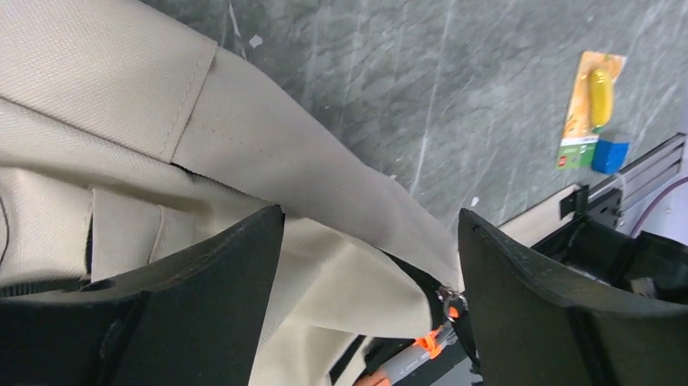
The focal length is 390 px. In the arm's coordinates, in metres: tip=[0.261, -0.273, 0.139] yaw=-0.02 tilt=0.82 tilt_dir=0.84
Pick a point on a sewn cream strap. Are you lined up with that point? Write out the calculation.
Sewn cream strap: at (46, 204)
Going straight down, the gripper lands at: (344, 200)
Error right in the picture ≈ -0.100 m
Error up in the picture ≈ 0.006 m
Picture right, in the arm's axes = (cos(yaw), sin(yaw)) = (cos(-0.02), sin(-0.02)) = (1.000, -0.020)
Picture up, in the arm's axes = (-sin(yaw), cos(yaw)) = (0.020, 1.000)
Move = error right · picture right + error up · picture up = -0.100 · (1.000, -0.020) + 0.006 · (0.020, 1.000) = (-0.100, 0.008) m
Target = tip + move = (0.261, -0.273) + (-0.100, 0.008) = (0.161, -0.265) m
Distance to move = √((-0.100)² + 0.008²) = 0.100 m
Lined up (within 0.02 m)? 0.100 ≥ 0.02, so no
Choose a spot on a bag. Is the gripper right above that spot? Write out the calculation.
Bag: at (157, 139)
Going straight down, the gripper lands at: (344, 200)
Error right in the picture ≈ -0.063 m
Error up in the picture ≈ 0.029 m
Picture right, in the arm's axes = (cos(yaw), sin(yaw)) = (cos(-0.02), sin(-0.02)) = (1.000, -0.020)
Picture up, in the arm's axes = (-sin(yaw), cos(yaw)) = (0.020, 1.000)
Move = error right · picture right + error up · picture up = -0.063 · (1.000, -0.020) + 0.029 · (0.020, 1.000) = (-0.062, 0.030) m
Target = tip + move = (0.261, -0.273) + (-0.062, 0.030) = (0.199, -0.243) m
Distance to move = √((-0.062)² + 0.030²) = 0.069 m
Lined up (within 0.02 m)? 0.069 ≥ 0.02, so no
